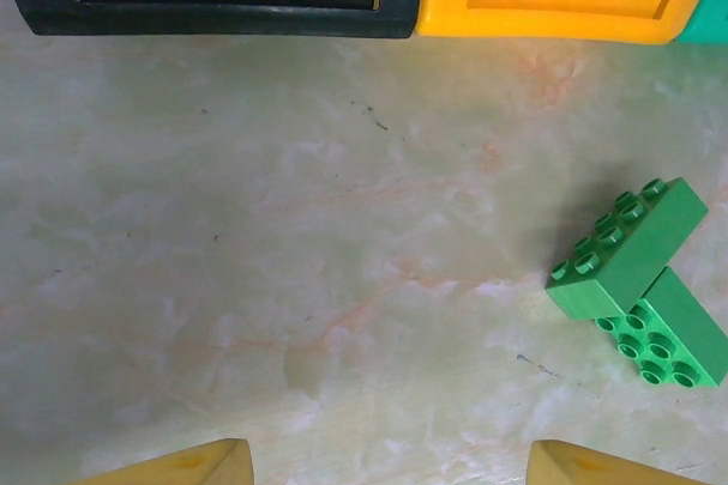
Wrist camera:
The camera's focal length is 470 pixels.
Q: If you kept only the pixel columns with index below width / 2, would the green brick near (614, 264) still be visible?
A: no
Q: In the camera image, which side of the green brick near (614, 264), right or left, is the one farther from the gripper?
A: right
